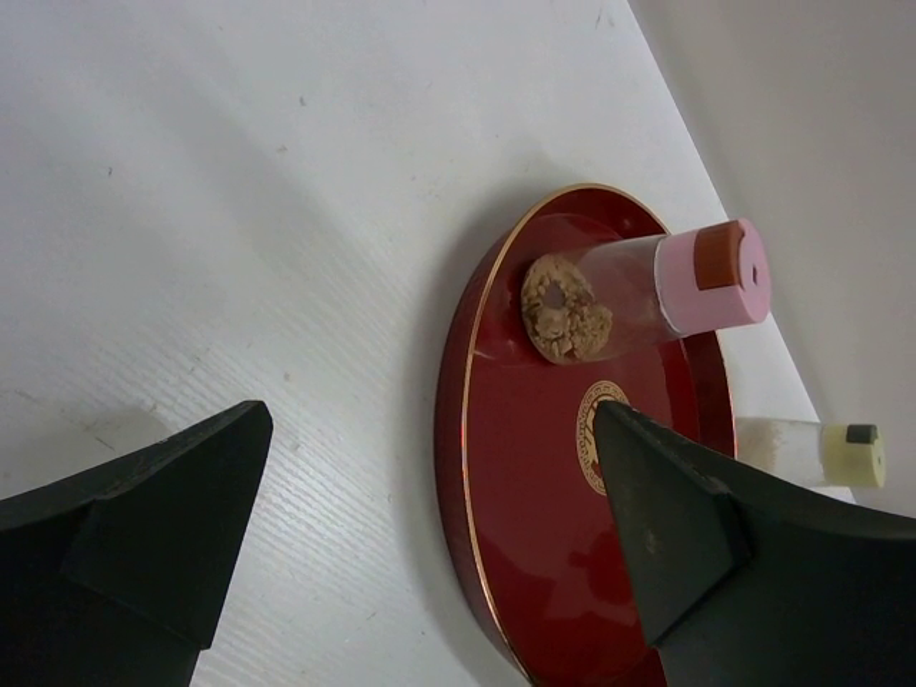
[INFO] true length of the small bottle near [606, 301] (cm): 11.5
[INFO] the small bottle near [606, 301] z distance from camera (cm): 27.0
[INFO] the red round tray near [523, 504] distance from lens (cm): 28.1
[INFO] the small bottle near [606, 301] grasp width (cm): 5.2
[INFO] spatial distance the red round tray near [523, 504] to the small bottle near [606, 301] (cm): 10.9
